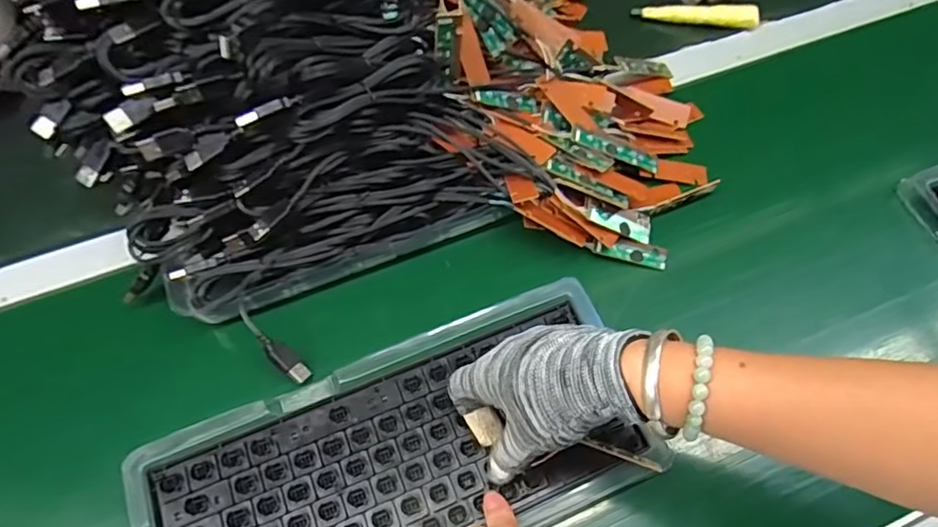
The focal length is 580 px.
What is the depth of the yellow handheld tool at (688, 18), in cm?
57.4
